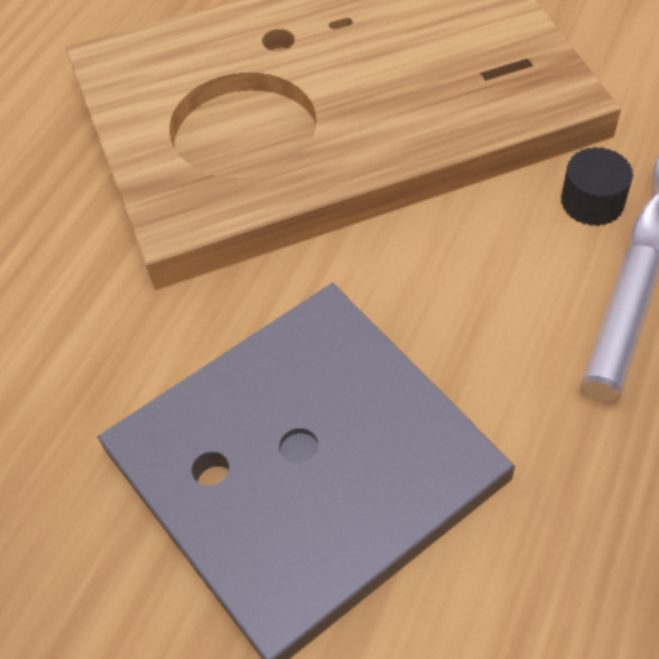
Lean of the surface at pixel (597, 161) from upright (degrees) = 90 degrees
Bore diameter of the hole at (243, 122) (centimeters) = 4.7 cm
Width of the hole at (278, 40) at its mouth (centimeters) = 1.1 cm
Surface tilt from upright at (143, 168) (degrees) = 90 degrees
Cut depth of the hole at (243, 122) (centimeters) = 0.8 cm
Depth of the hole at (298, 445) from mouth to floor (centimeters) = 0.3 cm
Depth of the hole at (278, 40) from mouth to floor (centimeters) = 0.8 cm
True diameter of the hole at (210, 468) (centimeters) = 1.0 cm
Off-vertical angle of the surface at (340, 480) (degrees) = 90 degrees
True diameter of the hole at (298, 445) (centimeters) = 1.0 cm
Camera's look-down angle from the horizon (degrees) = 56 degrees
